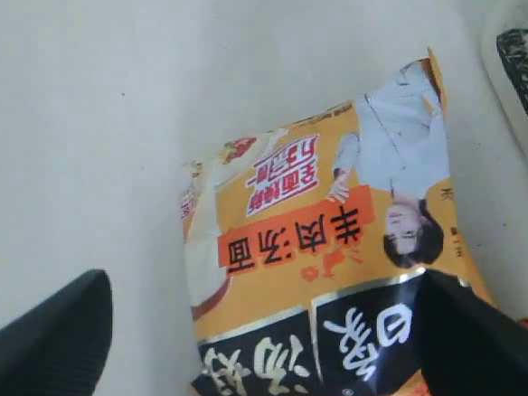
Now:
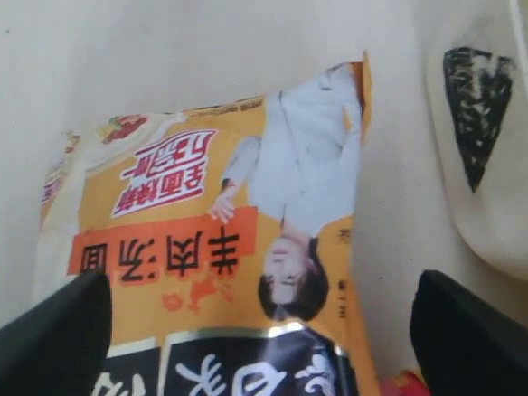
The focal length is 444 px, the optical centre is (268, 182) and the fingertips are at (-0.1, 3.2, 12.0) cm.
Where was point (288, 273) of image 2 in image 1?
[407, 229]
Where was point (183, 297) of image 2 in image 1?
[318, 267]
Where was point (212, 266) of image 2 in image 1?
[337, 239]
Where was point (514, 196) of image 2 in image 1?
out of view
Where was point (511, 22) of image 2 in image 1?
out of view
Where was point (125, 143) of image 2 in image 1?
[242, 160]
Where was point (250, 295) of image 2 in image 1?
[376, 253]
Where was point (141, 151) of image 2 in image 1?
[258, 163]
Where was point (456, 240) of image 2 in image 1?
out of view
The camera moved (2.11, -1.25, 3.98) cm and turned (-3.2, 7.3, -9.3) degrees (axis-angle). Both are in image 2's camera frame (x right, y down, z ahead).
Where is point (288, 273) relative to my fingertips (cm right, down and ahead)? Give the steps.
In image 1: (407, 229)
Lens distortion: small
Corrected for the turn = (407, 229) rotated by (3.2, -7.3, 9.3) degrees = (340, 220)
Disparity in y = 220 - 273 = -53 px
Pixels from centre = 220 - 182 = 38 px
Depth = (focal length * move down - pixels from centre * move ahead) / disparity = (444 * (-1.25) - 38 * 3.98) / (-53) = (-555 - 151.24) / (-53) = -706.24 / (-53) = 13.3 cm
Right of the camera = (x - centre x) * depth / focal length = (288 - 268) * 13.3 / 444 = 0.6 cm
Down from the camera = (y - centre y) * depth / focal length = (273 - 182) * 13.3 / 444 = 2.7 cm
Offset = (right, down, depth) - fingertips = (0.6, 2.7, 13.3) - (-0.1, 3.2, 12.0) = (0.7, -0.5, 1.3) cm
Would closing now pinch that exact spot? maybe
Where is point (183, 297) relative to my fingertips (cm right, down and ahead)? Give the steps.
In image 1: (318, 267)
Lens distortion: small
Corrected for the turn = (318, 267) rotated by (3.2, -7.3, 9.3) degrees = (249, 244)
Disparity in x = 249 - 183 = 66 px
Pixels from centre = 249 - 268 = -19 px
Depth = (focal length * move right - pixels from centre * move ahead) / disparity = (444 * 2.11 - (-19) * 3.98) / 66 = (936.84 - (-75.62)) / 66 = 1012.46 / 66 = 15.3 cm
Right of the camera = (x - centre x) * depth / focal length = (183 - 268) * 15.3 / 444 = -2.9 cm
Down from the camera = (y - centre y) * depth / focal length = (297 - 182) * 15.3 / 444 = 4.0 cm
Offset = (right, down, depth) - fingertips = (-2.9, 4.0, 15.3) - (-0.1, 3.2, 12.0) = (-2.8, 0.8, 3.3) cm
Would closing now pinch that exact spot? no
